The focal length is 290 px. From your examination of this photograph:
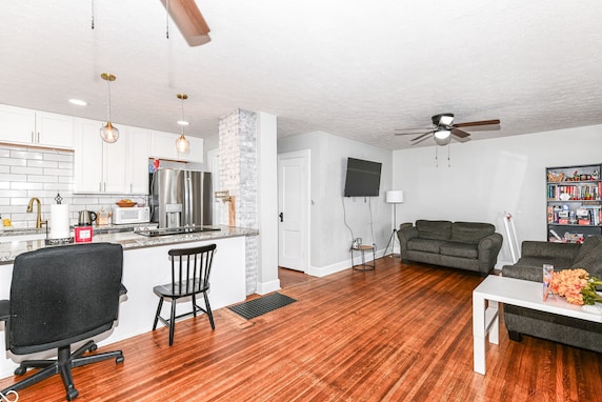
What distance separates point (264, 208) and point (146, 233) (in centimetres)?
148

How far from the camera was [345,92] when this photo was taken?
318 cm

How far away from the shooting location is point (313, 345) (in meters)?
2.70

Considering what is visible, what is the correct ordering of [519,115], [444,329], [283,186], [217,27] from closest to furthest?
[217,27] → [444,329] → [519,115] → [283,186]

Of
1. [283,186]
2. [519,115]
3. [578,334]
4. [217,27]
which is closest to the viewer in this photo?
[217,27]

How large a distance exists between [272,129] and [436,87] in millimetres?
2192

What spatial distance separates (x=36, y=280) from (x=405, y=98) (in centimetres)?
367

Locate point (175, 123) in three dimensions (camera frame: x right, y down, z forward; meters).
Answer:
(-1.96, -1.22, 4.59)

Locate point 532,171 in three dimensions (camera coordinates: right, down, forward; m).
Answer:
(4.22, -0.55, 5.09)

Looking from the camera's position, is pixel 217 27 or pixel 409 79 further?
pixel 409 79

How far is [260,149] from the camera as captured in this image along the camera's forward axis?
4061mm

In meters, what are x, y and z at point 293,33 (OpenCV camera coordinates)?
(-0.05, -1.20, 2.04)

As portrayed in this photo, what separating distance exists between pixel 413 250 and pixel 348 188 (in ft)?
6.00

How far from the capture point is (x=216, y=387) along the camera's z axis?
215 centimetres

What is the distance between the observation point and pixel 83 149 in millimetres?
4391

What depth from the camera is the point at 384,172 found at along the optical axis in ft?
21.9

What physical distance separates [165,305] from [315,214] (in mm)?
2729

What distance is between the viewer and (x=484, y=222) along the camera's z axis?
566cm

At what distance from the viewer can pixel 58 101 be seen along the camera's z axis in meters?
3.58

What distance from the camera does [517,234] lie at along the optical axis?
528cm

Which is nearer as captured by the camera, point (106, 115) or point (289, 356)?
point (289, 356)

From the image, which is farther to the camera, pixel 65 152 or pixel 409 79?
pixel 65 152

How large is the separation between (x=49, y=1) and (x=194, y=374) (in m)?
2.68
